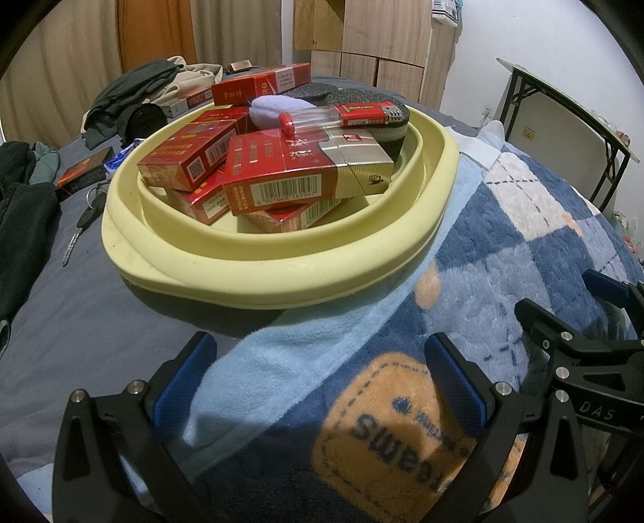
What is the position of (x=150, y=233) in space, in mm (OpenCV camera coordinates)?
(-83, -15, 102)

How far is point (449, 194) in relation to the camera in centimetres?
13.1

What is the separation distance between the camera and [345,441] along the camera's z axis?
8.5 cm

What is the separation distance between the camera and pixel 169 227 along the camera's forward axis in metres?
0.130

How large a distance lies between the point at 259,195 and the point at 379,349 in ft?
0.300

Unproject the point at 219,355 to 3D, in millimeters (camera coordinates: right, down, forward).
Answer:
(-48, 44, 108)

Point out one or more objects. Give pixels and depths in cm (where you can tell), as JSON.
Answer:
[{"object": "plaid fleece blanket", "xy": [503, 250], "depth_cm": 13.7}, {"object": "pale yellow oval basin", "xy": [282, 278], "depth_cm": 8.9}, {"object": "red lighter", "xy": [368, 113], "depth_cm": 12.8}, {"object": "grey sheet", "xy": [81, 322]}, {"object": "red cap", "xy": [287, 124], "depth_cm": 11.8}, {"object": "dark box", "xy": [83, 173]}]

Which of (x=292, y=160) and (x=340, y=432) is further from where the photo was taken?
(x=292, y=160)

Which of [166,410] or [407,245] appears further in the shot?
[407,245]

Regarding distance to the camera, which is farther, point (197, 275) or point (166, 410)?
point (197, 275)

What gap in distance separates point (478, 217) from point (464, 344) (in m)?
0.099

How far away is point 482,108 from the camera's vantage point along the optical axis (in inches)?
51.58

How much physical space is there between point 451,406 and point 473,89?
217.1cm

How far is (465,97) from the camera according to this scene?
1.366 m

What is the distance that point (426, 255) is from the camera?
0.469 feet

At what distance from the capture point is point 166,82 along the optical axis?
0.296m

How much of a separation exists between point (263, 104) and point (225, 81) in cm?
7.3

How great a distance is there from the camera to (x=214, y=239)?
0.113 m
